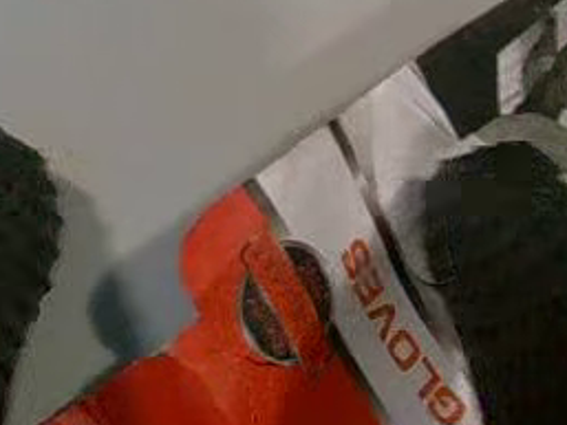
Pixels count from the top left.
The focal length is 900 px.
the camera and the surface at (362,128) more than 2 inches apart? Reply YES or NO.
YES
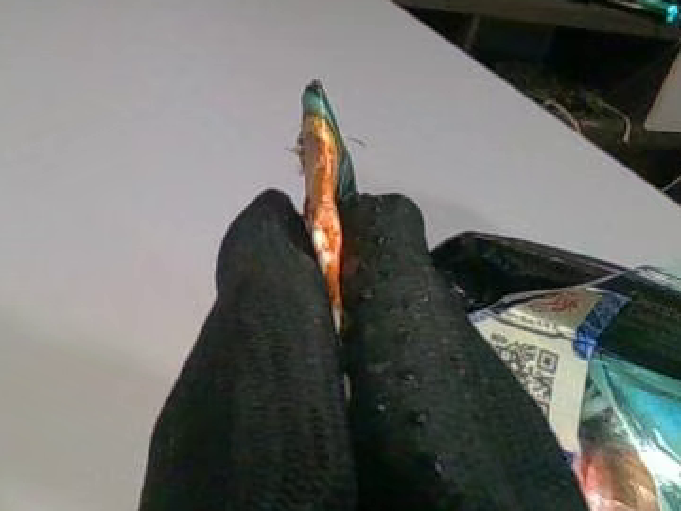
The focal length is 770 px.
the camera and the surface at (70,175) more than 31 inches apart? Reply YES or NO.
NO
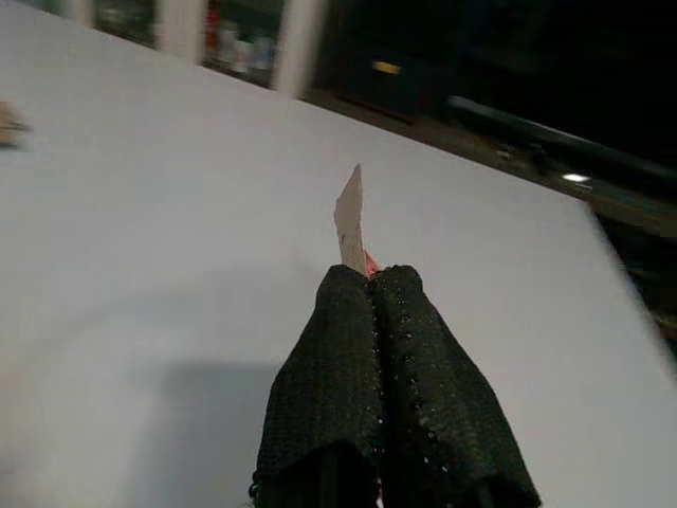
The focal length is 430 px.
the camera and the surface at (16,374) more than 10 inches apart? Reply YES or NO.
NO
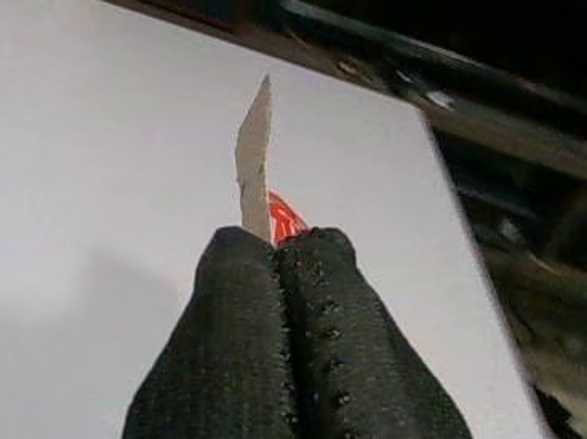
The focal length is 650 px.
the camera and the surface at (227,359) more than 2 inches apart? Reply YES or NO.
YES
